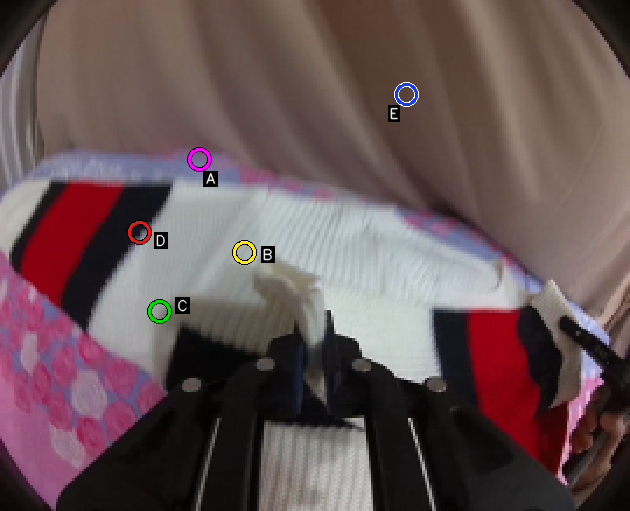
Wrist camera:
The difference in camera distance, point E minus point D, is 0.028m.
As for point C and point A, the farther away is point A.
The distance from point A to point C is 0.227m.
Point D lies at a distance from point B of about 0.092m.
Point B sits 0.175m from the camera.
